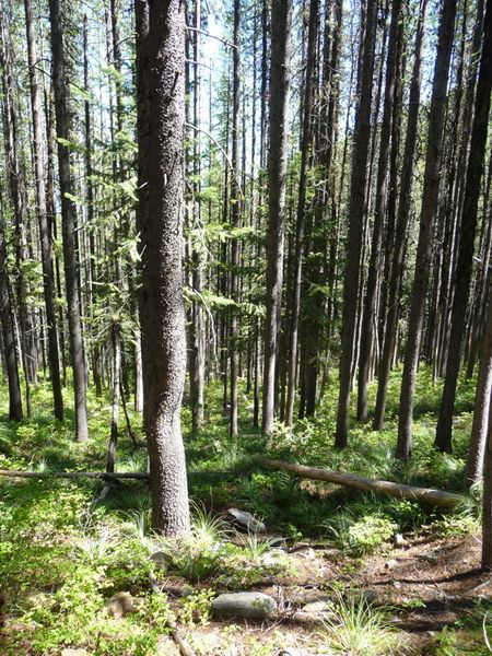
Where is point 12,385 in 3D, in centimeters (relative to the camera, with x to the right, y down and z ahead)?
(-750, 184, 1298)

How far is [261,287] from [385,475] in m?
7.22

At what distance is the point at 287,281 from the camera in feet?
42.3

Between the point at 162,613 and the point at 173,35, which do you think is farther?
the point at 173,35

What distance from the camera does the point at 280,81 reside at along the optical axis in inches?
342

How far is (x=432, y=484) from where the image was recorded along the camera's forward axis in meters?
6.91

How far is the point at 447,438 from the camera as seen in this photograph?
884 cm

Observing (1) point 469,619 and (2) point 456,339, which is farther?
(2) point 456,339

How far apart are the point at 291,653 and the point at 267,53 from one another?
57.3ft

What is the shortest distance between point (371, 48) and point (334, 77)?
4.63 m

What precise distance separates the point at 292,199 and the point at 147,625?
1149cm

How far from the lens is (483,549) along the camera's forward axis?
14.8 feet

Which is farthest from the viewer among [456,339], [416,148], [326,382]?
[326,382]

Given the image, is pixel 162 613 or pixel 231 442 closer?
pixel 162 613

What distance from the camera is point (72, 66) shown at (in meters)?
15.2

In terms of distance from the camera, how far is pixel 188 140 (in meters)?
8.98

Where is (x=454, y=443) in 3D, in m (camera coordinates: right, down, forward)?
(4.90, 2.71, 9.51)

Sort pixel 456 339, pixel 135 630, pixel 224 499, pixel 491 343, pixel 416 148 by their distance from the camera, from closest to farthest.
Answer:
pixel 135 630 → pixel 491 343 → pixel 224 499 → pixel 456 339 → pixel 416 148

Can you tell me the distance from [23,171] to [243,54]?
35.5 feet

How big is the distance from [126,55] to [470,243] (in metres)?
14.7

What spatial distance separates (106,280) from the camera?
10.5 m

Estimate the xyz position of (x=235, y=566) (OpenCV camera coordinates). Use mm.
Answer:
(-120, 2749, 4648)

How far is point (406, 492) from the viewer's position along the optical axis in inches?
247
